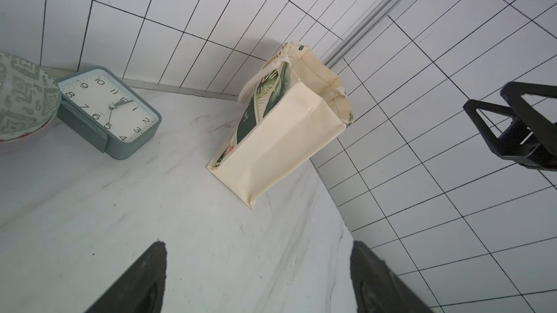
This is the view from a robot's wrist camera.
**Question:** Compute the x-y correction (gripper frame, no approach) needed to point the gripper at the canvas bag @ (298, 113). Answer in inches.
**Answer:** The gripper should go 3.1 inches right and 2.6 inches down.

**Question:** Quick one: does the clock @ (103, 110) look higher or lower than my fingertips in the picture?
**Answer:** In the picture, the clock @ (103, 110) appears higher than the fingertips.

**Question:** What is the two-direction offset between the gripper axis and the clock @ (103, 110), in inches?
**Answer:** The alignment correction needed for the clock @ (103, 110) in the gripper frame is 9.7 inches left and 2.2 inches down.

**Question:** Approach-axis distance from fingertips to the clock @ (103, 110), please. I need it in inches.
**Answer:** 10.7 inches ahead.

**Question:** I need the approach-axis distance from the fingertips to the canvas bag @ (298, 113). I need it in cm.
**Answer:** 28.8 centimetres along the approach axis.

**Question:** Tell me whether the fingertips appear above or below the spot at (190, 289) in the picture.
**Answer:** In the picture, the fingertips are above the spot at (190, 289).

